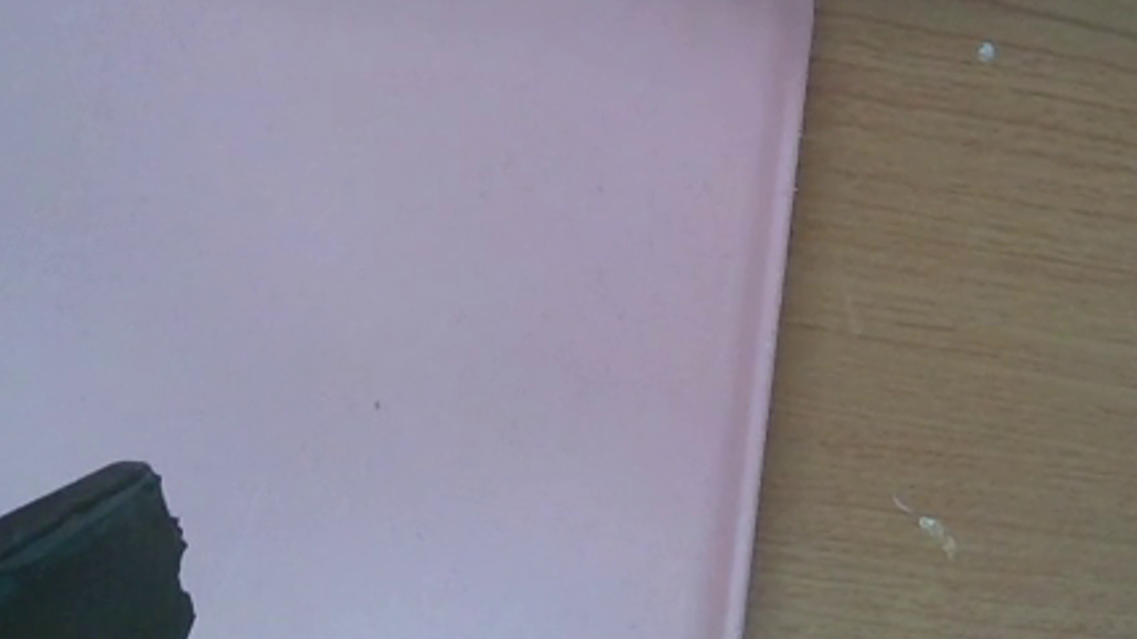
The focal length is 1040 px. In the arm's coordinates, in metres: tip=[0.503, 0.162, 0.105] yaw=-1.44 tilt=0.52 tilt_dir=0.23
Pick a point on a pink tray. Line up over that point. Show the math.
Pink tray: pixel (308, 149)
Where the gripper would land: (714, 402)
Gap right in the picture: about -0.074 m
Gap up in the picture: about 0.045 m
Picture right, in the arm's axes = (cos(yaw), sin(yaw)) = (cos(-1.44), sin(-1.44)) = (0.130, -0.991)
Picture up, in the arm's axes = (-sin(yaw), cos(yaw)) = (0.991, 0.130)
Move = gap right * picture right + gap up * picture up = -0.074 * (0.130, -0.991) + 0.045 * (0.991, 0.130) = (0.035, 0.079) m
Target = tip + move = (0.503, 0.162) + (0.035, 0.079) = (0.538, 0.241) m
Distance to move = sqrt(0.035^2 + 0.079^2) = 0.086 m
Lined up already (within 0.02 m)? 0.086 >= 0.02, so no
